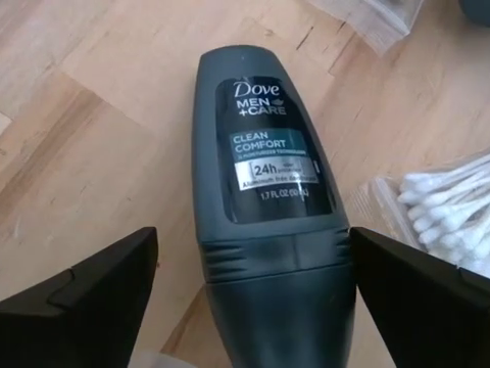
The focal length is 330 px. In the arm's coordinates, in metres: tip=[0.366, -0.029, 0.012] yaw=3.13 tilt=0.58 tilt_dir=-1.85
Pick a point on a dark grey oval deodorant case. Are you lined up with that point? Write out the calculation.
Dark grey oval deodorant case: at (273, 194)
Where the gripper would land: (255, 244)
Error right in the picture ≈ -0.001 m
Error up in the picture ≈ 0.013 m
Picture right, in the arm's axes = (cos(yaw), sin(yaw)) = (cos(3.13), sin(3.13)) = (-1.000, 0.012)
Picture up, in the arm's axes = (-sin(yaw), cos(yaw)) = (-0.012, -1.000)
Move = error right · picture right + error up · picture up = -0.001 · (-1.000, 0.012) + 0.013 · (-0.012, -1.000) = (0.001, -0.013) m
Goal = tip + move = (0.366, -0.029) + (0.001, -0.013) = (0.367, -0.042) m
Distance to move = √(0.001² + (-0.013)²) = 0.013 m
Lined up (within 0.02 m)? 0.013 < 0.02, so yes
